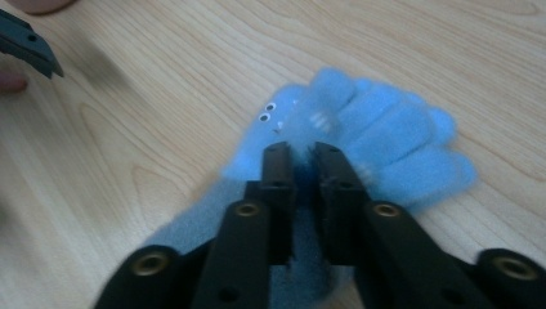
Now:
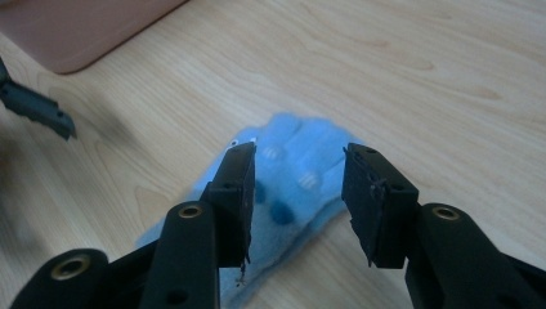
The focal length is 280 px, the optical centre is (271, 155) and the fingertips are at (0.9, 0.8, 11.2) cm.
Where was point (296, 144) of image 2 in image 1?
[354, 118]
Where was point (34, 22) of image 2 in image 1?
out of view
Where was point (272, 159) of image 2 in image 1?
[324, 131]
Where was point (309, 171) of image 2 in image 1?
[366, 163]
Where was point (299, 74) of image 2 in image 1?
[349, 19]
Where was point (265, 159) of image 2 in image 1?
[315, 129]
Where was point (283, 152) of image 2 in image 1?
[338, 126]
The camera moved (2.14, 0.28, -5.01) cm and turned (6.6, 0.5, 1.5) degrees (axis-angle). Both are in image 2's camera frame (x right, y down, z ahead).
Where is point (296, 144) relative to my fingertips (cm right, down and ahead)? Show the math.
In image 1: (354, 118)
Lens distortion: small
Corrected for the turn = (354, 118) rotated by (-6.6, -0.5, -1.5) degrees = (350, 148)
Shift in x = 350 - 296 = 54 px
Pixels from centre = 350 - 271 = 79 px
Depth = (focal length * move right - pixels from centre * move ahead) / shift = (280 * 2.14 - 79 * (-5.01)) / 54 = (599.2 - (-395.79)) / 54 = 994.99 / 54 = 18.4 cm
Right of the camera = (x - centre x) * depth / focal length = (296 - 271) * 18.4 / 280 = 1.6 cm
Down from the camera = (y - centre y) * depth / focal length = (144 - 155) * 18.4 / 280 = -0.7 cm
From the fingertips = (right, down, depth) - fingertips = (1.6, -0.7, 18.4) - (0.9, 0.8, 11.2) = (0.7, -1.5, 7.2) cm
Between the fingers? no
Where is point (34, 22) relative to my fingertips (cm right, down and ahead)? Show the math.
In image 1: out of view, so can't triangulate
Depth ≈ 21.2 cm
Right of the camera ≈ -18.1 cm
Down from the camera ≈ -10.1 cm
From the fingertips = (right, down, depth) - fingertips = (-18.1, -10.1, 21.2) - (0.9, 0.8, 11.2) = (-19.0, -10.9, 10.0) cm
Between the fingers? no
